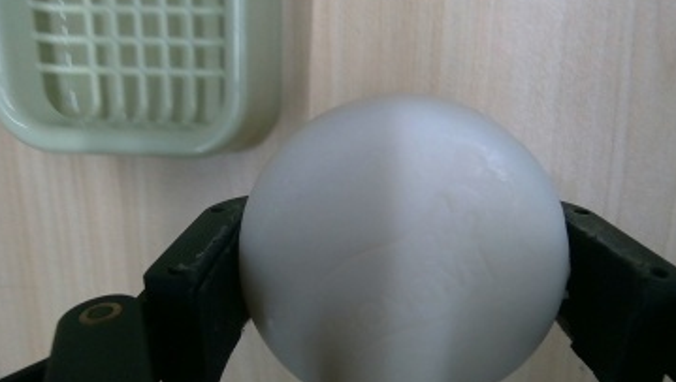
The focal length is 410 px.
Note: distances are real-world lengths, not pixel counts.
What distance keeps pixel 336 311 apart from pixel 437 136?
3.6cm

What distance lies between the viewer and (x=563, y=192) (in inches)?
5.87

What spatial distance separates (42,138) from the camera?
0.134 m

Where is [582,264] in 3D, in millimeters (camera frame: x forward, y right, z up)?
(77, 48, -14)

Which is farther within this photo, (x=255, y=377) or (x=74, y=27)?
(x=255, y=377)

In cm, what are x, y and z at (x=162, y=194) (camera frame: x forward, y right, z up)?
(16.8, -7.0, -0.2)

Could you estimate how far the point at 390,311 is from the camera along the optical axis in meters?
0.072

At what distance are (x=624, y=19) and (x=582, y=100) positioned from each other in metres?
0.029

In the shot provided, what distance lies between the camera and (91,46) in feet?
0.464

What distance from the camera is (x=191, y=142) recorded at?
12.8 centimetres

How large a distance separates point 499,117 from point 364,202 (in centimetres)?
9.9

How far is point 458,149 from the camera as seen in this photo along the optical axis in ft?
0.222

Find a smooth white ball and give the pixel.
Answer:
(402, 254)

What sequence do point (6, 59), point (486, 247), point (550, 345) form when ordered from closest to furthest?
point (486, 247)
point (6, 59)
point (550, 345)

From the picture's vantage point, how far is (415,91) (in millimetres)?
148

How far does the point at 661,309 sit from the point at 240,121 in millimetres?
110

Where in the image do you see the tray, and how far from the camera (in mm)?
[136,61], 141 mm

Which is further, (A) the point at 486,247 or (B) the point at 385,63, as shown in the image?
(B) the point at 385,63

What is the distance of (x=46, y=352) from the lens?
191 mm
